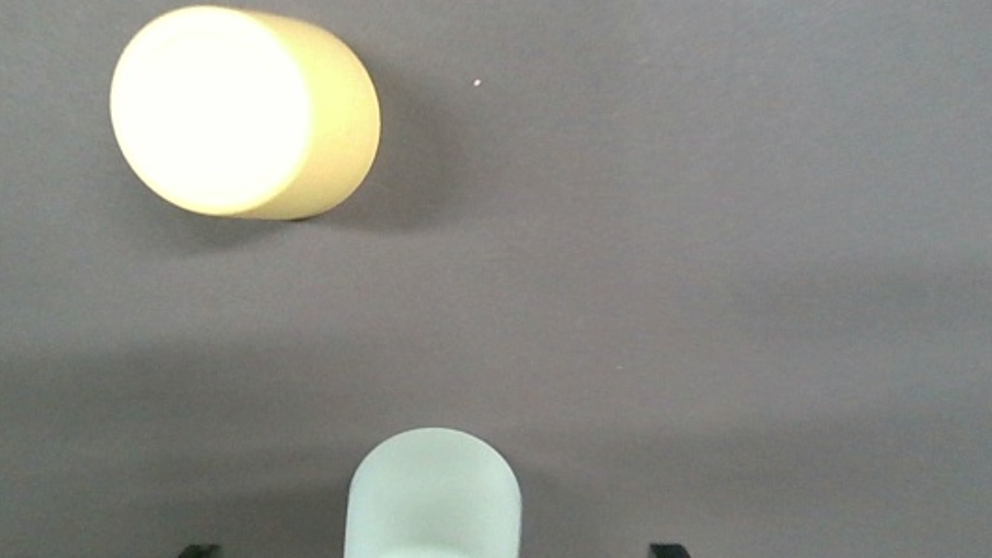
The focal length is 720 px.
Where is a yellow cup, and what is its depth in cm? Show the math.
Position in the image: (242, 110)
Endpoints: (229, 217), (260, 11)
Span in the image = √((260 - 229)² + (217 - 11)²) = 208 px
Actual span ≈ 5.8 cm
Depth = focal length × actual span / span in the image = 720 × 5.8 / 208 = 20.1 cm
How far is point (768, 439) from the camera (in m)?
0.316
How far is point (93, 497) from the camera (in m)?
0.313
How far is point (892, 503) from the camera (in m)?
0.325
